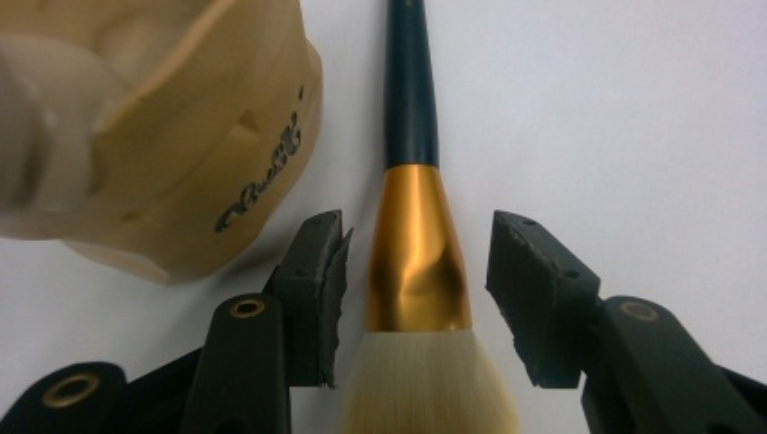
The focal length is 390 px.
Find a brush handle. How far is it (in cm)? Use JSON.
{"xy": [407, 85], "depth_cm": 10.6}
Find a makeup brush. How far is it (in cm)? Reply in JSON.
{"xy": [427, 387], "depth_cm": 8.0}
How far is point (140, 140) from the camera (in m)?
0.056
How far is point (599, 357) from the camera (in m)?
0.064
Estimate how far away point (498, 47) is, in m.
0.143
